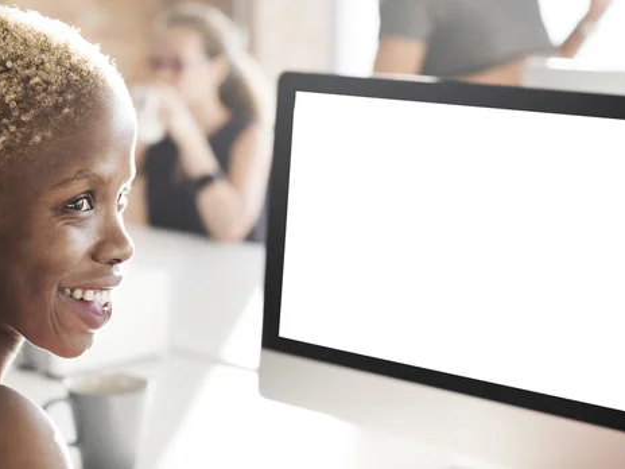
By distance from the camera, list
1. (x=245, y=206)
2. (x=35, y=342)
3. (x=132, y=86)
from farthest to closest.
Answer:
(x=132, y=86)
(x=245, y=206)
(x=35, y=342)

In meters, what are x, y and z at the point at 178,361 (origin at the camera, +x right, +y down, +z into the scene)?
(-0.18, 0.17, 1.38)

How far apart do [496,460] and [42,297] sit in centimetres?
44

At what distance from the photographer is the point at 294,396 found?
3.33 ft

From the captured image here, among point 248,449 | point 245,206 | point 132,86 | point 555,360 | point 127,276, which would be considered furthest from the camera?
point 132,86

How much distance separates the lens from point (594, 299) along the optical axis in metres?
0.85

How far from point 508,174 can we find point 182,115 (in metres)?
2.02

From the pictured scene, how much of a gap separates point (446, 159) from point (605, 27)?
7.70 feet

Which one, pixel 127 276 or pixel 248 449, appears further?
pixel 127 276

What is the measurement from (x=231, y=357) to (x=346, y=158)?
1.77 feet

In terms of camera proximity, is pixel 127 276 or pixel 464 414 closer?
pixel 464 414

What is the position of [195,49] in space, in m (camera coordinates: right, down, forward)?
(-0.33, -0.52, 2.84)

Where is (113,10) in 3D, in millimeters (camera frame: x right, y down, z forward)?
(-687, -775, 3490)

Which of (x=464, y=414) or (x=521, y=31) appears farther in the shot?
(x=521, y=31)

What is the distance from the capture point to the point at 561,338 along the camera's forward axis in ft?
2.86

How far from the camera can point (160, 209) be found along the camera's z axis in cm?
314

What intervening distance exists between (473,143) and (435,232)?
0.09 m

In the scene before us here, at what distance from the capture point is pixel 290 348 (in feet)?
3.32

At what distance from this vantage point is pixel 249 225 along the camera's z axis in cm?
274

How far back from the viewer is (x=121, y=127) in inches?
28.3

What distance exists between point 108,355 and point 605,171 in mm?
763

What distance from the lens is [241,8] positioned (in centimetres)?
341

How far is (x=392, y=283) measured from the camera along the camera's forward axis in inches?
36.9
